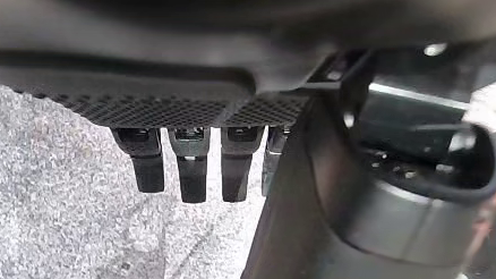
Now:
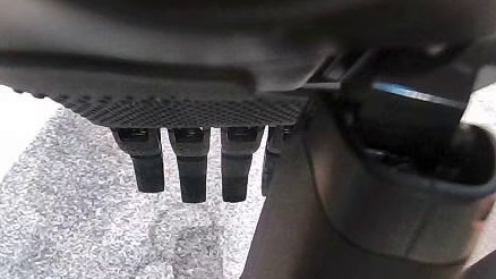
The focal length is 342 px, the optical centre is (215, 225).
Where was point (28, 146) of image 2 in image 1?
out of view
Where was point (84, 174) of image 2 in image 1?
[15, 161]
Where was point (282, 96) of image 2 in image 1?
on the gripper
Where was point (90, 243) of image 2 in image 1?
[28, 227]
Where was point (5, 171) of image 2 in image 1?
out of view
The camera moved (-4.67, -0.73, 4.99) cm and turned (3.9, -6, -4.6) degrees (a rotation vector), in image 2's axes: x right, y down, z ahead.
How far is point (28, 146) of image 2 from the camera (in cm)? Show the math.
In image 1: out of view, so can't triangulate
Depth by eye ≈ 53.3 cm
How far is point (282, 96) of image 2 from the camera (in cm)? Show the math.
In image 1: it moves with the camera, so can't triangulate
Depth by eye ≈ 7.6 cm
